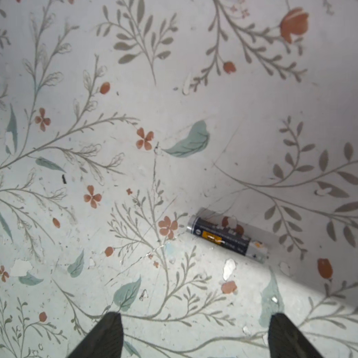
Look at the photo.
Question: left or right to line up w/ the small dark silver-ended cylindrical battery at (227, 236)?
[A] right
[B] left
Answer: A

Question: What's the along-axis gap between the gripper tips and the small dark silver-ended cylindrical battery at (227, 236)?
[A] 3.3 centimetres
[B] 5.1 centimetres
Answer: A

